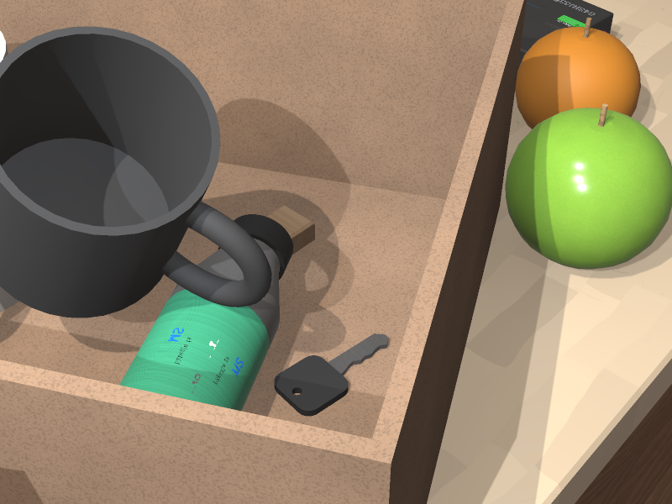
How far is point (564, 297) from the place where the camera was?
18.31 inches

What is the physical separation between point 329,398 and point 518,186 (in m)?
0.127

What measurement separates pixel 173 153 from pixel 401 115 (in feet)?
0.440

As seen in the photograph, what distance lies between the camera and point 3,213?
0.337 m

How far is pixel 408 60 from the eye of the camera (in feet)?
1.540

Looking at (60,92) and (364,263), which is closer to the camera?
(60,92)

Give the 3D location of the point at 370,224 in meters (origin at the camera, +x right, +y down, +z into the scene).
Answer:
(0.016, -0.013, 0.499)

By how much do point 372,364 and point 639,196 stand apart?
0.433 ft

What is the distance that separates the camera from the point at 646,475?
1535 millimetres

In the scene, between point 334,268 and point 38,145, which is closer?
point 38,145

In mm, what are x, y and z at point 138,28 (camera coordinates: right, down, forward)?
(-95, -107, 498)

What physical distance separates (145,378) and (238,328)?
0.139 ft

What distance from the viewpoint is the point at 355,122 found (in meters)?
0.499

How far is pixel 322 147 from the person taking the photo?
0.514m

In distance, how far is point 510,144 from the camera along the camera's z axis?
1.820 feet

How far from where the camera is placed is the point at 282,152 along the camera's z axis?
0.522 m

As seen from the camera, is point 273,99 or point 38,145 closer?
point 38,145

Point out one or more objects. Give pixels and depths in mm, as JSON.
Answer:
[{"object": "key", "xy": [323, 377], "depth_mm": 420}]
